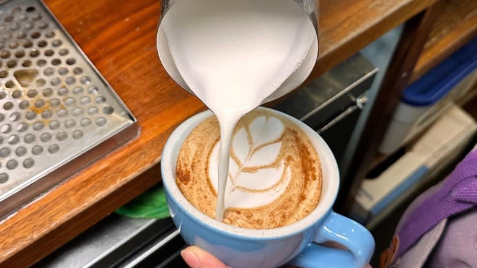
Question: Give me the depth of the espresso drink at (252, 171).
Answer: Around 44.7 cm

Question: Give me the depth of the cup rim.
Answer: Around 39.4 cm

Question: Give me the depth of pixel (54, 61).
Answer: Around 47.1 cm

Question: Give me the depth of pixel (150, 96).
Answer: Around 46.5 cm

Question: Give me the depth of pixel (186, 131).
Answer: Around 43.7 cm

Question: Give me the depth of pixel (69, 124).
Answer: Around 44.6 cm

Question: How much distance lies between the espresso drink at (252, 171) and the cup rim at (252, 232), point to point?
Answer: Around 6.1 cm

